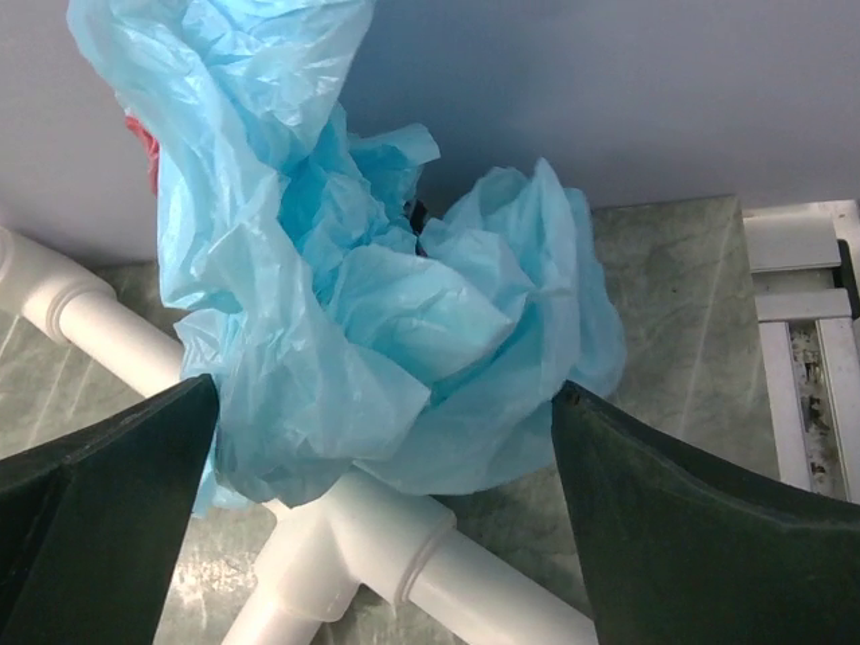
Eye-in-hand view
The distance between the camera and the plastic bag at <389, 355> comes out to 12.3 centimetres.
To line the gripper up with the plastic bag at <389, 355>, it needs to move 0.3 centimetres right.
